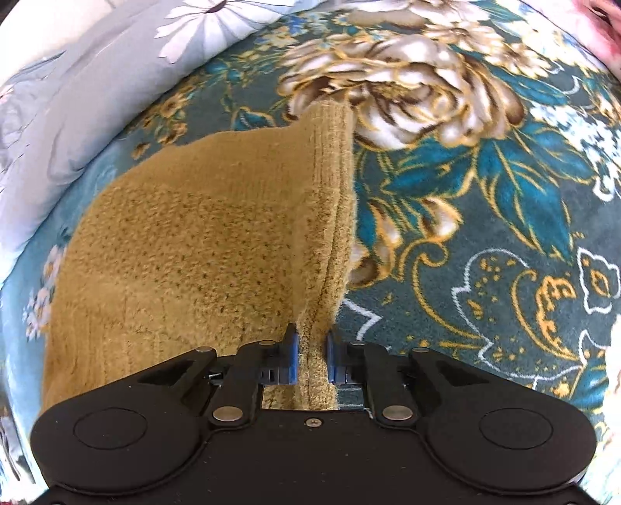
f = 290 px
the point at (484, 454) observed depth - 3.9 centimeters
spatial distance the point at (459, 237) to the blanket seen at (485, 233) - 2.0 centimeters
the point at (265, 189) depth (from camera) - 16.0 centimeters
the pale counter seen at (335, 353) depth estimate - Not in the image
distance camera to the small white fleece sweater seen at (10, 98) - Not found
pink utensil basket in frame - Nope
